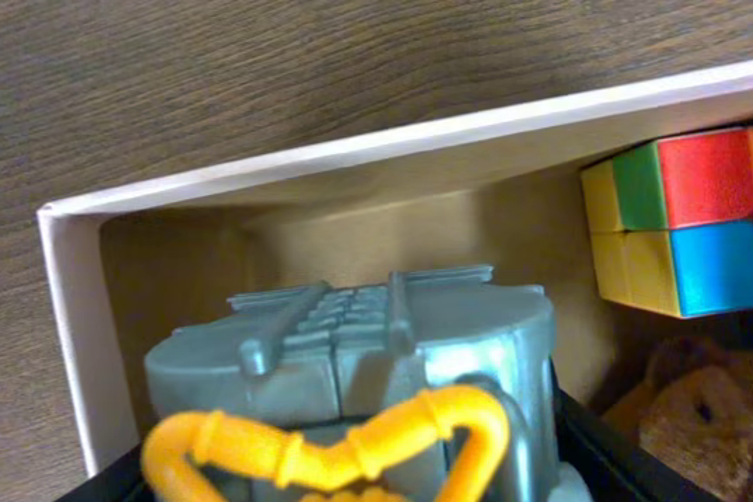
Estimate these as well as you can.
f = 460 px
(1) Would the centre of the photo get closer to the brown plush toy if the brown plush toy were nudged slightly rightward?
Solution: no
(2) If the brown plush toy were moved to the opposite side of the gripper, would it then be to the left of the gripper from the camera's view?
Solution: yes
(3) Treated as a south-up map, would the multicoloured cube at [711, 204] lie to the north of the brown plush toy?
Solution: no
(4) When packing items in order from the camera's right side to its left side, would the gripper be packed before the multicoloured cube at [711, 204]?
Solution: no
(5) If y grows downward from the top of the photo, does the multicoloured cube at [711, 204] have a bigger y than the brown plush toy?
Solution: no
